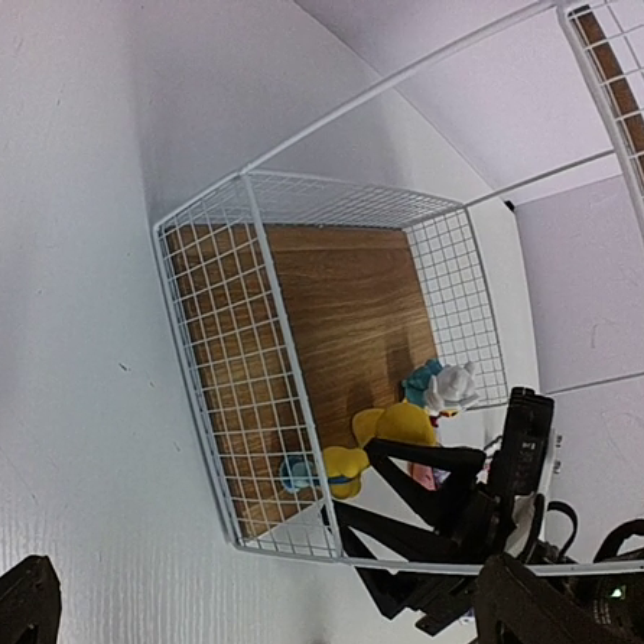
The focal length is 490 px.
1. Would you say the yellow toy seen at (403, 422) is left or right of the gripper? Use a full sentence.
Compared with the jaws, the yellow toy seen at (403, 422) is off to the right.
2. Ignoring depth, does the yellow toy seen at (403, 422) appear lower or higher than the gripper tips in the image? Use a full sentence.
In the image, the yellow toy seen at (403, 422) appears higher than the gripper tips.
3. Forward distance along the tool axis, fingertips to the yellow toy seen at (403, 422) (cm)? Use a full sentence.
In the gripper's forward direction, the gap from the tips to the yellow toy seen at (403, 422) measures 21.7 cm.
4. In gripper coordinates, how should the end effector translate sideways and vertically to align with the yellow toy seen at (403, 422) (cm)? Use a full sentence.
The alignment correction needed for the yellow toy seen at (403, 422) in the gripper frame is 9.5 cm right and 10.9 cm down.
